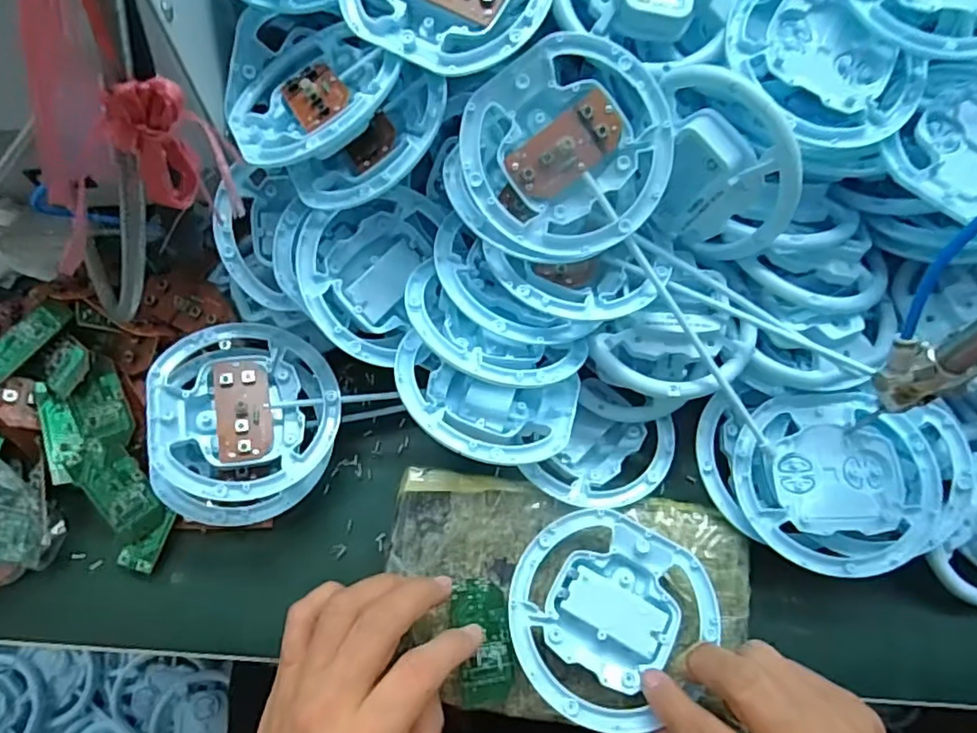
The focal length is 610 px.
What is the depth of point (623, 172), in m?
0.304
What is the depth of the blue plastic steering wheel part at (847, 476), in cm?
34.6
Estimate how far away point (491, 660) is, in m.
0.318
